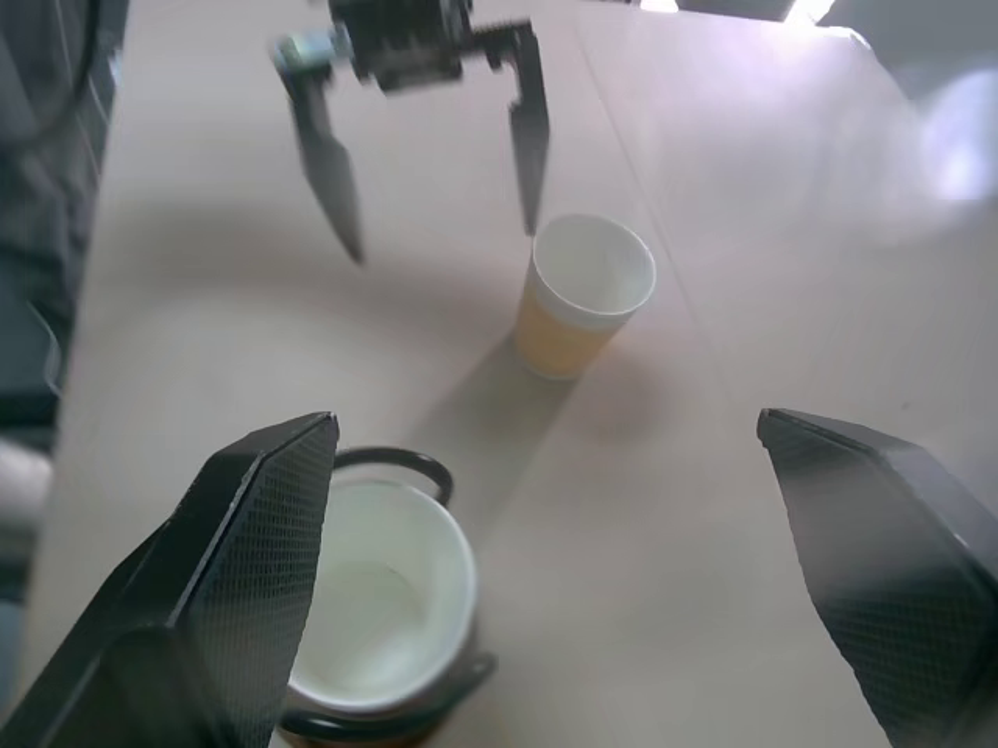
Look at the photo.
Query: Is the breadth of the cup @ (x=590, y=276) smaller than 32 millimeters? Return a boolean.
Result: false
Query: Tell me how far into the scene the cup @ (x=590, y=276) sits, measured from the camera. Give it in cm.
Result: roughly 37.0 centimeters
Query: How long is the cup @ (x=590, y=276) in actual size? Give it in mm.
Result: roughly 96 millimeters
